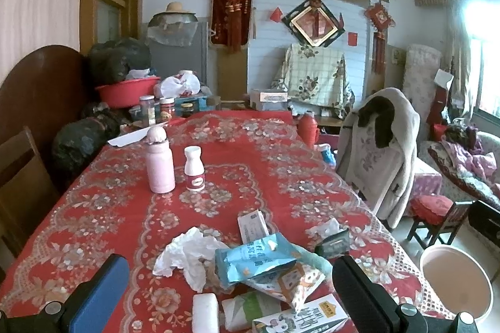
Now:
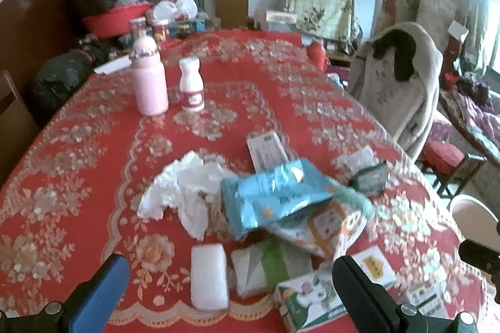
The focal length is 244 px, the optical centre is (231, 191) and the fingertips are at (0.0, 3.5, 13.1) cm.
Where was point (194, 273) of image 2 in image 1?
[194, 314]
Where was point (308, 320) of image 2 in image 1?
out of view
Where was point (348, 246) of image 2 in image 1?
[307, 295]
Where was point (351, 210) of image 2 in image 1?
[310, 269]
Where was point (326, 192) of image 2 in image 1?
[293, 257]
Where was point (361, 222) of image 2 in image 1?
[320, 277]
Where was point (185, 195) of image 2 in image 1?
[189, 260]
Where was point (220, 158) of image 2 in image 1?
[216, 232]
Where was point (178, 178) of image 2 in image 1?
[184, 247]
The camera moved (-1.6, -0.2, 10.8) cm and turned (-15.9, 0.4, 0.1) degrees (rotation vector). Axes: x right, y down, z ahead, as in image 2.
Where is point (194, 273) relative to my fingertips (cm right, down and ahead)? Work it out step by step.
Same point in image 1: (194, 314)
Lens distortion: too large to triangulate
Depth by eye ≈ 20.7 cm
Right of the camera ≈ -3.3 cm
Down from the camera ≈ 7.3 cm
Offset = (right, down, depth) - fingertips = (-3.3, 7.3, 20.7) - (0.0, 3.5, 13.1) = (-3.3, 3.8, 7.6) cm
Is that point where the fingertips would close? no
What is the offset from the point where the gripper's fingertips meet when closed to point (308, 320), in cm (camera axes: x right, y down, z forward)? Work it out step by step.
Same point in image 1: out of view, so can't triangulate
Depth by eye ≈ 17.5 cm
Right of the camera ≈ 6.4 cm
Down from the camera ≈ 10.7 cm
Offset = (right, down, depth) - fingertips = (6.4, 10.7, 17.5) - (0.0, 3.5, 13.1) = (6.4, 7.2, 4.4) cm
Is that point where the fingertips would close? no
